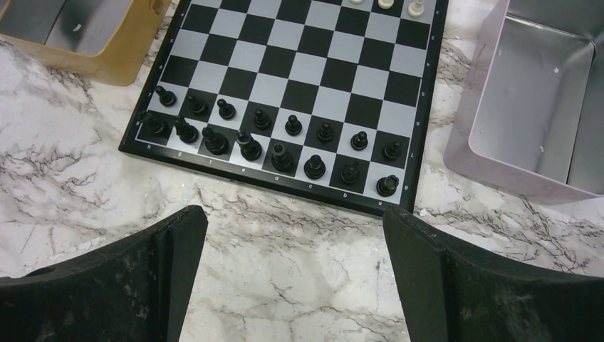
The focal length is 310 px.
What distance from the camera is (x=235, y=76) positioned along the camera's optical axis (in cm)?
30.9

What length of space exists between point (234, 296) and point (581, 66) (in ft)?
1.369

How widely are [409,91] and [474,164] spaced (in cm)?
9.2

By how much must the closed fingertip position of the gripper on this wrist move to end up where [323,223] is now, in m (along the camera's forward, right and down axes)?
(0.140, 0.024, 0.028)

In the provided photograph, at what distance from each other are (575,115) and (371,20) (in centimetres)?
22.6

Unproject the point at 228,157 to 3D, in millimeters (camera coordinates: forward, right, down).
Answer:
(289, -70, -15)

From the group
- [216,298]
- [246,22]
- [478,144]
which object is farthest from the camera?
[246,22]

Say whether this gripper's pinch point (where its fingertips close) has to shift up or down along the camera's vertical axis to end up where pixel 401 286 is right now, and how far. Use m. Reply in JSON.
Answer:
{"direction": "down", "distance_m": 0.026}

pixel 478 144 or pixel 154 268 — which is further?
pixel 478 144

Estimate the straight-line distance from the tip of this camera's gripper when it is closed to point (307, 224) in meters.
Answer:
0.143

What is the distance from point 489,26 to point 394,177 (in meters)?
0.195

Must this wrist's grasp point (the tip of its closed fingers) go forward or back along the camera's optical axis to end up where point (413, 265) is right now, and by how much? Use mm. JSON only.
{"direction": "back", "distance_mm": 41}

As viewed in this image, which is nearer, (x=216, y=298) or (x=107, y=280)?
(x=107, y=280)

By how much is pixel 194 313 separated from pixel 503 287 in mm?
273

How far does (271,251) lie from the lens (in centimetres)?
28.4

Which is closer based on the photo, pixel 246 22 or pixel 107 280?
pixel 107 280

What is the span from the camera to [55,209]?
299 millimetres

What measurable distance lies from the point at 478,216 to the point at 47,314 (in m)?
0.311

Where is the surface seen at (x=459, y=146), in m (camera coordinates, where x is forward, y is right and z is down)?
(0.269, 0.136, -0.023)

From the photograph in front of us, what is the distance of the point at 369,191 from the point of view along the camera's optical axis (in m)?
0.278

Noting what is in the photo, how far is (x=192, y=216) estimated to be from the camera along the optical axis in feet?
0.435

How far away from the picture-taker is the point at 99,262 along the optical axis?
0.081 metres

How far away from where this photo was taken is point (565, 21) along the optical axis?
31.8 cm

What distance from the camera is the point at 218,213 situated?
11.57 inches

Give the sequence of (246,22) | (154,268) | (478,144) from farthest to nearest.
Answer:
(246,22) > (478,144) > (154,268)

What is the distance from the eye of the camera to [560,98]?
311 millimetres

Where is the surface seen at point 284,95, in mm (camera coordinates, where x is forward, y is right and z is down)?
(302, -19, -75)
